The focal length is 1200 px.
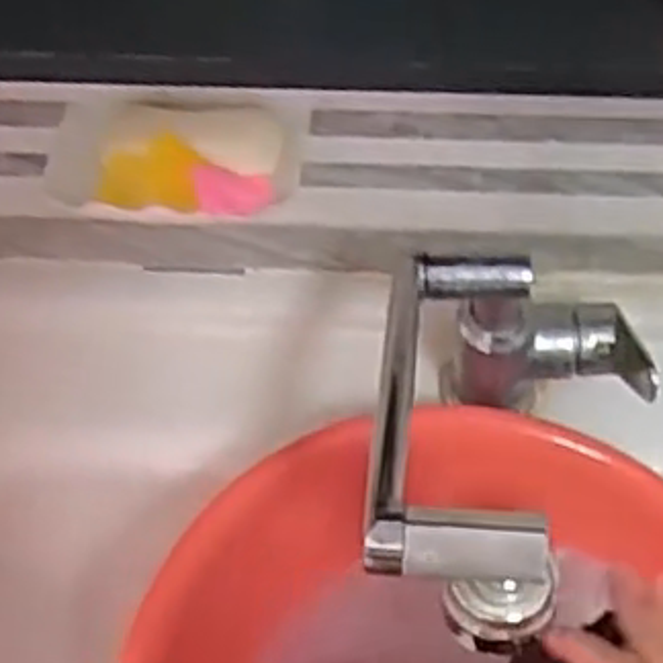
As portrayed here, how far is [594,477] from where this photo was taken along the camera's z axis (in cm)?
70.0

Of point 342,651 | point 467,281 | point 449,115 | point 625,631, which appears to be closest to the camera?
point 625,631

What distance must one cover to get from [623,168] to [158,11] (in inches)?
18.22

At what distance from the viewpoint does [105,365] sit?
0.77 meters

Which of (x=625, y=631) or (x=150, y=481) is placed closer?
(x=625, y=631)

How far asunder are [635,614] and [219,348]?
0.36 metres

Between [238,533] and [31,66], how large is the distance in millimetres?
260

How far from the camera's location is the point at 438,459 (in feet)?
2.35

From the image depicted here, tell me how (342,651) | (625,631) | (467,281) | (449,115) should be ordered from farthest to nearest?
1. (342,651)
2. (449,115)
3. (467,281)
4. (625,631)

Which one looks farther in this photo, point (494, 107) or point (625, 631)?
point (494, 107)

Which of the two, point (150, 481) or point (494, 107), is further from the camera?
point (150, 481)

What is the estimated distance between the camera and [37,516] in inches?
29.80

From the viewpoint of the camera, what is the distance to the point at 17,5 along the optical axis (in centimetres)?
93.2

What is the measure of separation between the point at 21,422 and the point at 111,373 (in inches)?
2.45

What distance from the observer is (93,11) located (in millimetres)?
960

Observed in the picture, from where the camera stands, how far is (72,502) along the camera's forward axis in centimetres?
76.5

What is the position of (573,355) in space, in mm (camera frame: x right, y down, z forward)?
(134, 13, 658)

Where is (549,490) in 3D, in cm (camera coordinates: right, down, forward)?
(12.9, 9.4, 70.5)

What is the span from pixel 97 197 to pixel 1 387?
0.623ft

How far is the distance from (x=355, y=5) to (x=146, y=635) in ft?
1.03

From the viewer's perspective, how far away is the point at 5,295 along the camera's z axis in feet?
2.57

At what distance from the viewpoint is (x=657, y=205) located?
688 mm

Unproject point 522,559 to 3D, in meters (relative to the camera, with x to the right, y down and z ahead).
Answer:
(0.073, 0.087, 0.454)
